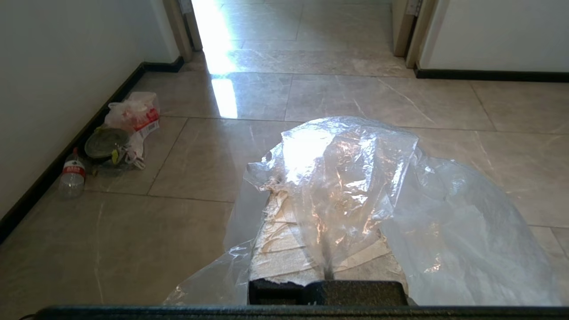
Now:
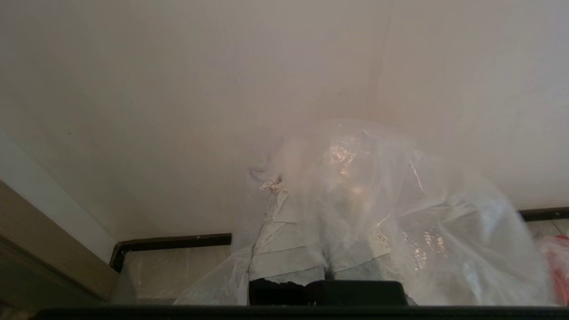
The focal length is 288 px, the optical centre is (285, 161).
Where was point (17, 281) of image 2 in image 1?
out of view
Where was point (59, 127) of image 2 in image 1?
out of view
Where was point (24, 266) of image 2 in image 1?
out of view
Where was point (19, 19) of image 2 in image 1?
out of view
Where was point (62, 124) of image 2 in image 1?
out of view
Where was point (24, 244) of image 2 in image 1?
out of view
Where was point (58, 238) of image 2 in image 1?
out of view
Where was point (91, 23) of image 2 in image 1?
out of view
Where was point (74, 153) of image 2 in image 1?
out of view
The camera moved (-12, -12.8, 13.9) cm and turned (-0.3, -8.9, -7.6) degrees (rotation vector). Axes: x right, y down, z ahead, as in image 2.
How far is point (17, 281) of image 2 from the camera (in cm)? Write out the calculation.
Match in image 1: out of view, so can't triangulate
Depth by eye ~ 58.9 cm
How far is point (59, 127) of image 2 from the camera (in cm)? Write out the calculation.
Match in image 1: out of view, so can't triangulate
Depth by eye ~ 50.6 cm
